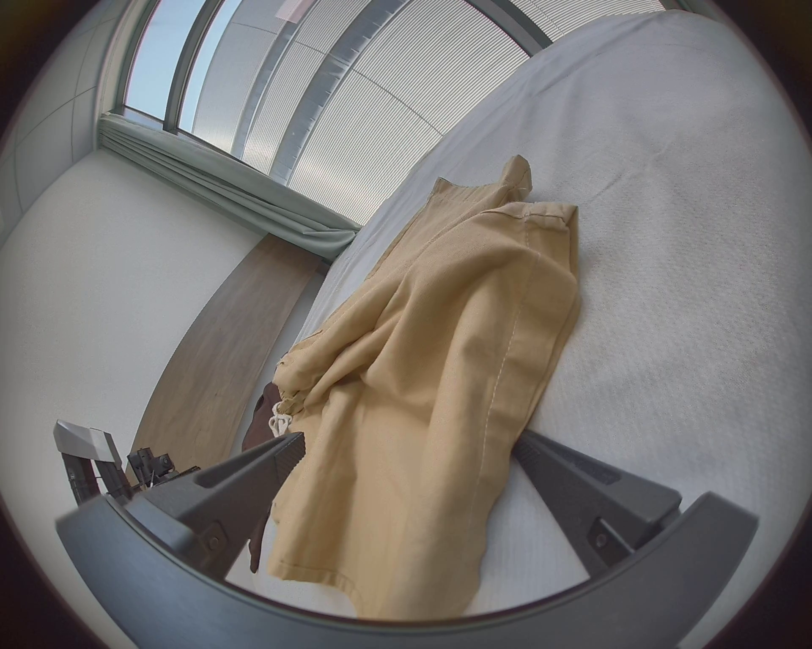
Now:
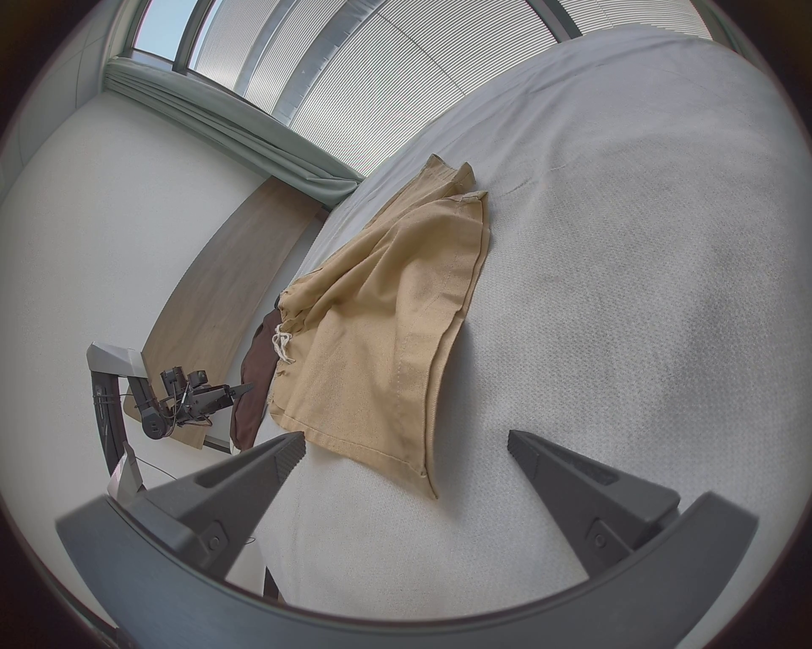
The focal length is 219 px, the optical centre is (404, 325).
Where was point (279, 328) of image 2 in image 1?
[277, 408]
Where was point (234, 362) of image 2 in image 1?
[238, 434]
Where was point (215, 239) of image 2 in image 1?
[213, 301]
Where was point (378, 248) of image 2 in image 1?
[392, 305]
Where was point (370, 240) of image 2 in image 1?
[378, 295]
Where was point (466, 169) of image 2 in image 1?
[522, 165]
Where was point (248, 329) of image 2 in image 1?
[252, 397]
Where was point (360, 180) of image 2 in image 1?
[358, 229]
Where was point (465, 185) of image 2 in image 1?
[522, 190]
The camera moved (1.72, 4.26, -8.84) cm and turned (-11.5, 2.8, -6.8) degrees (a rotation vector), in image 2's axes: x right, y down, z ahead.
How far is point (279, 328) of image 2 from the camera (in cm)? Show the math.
Same point in image 1: (277, 408)
Lens distortion: too large to triangulate
Depth ≈ 43.4 cm
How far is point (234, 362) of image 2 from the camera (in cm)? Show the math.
Same point in image 1: (238, 434)
Lens distortion: too large to triangulate
Depth ≈ 79.7 cm
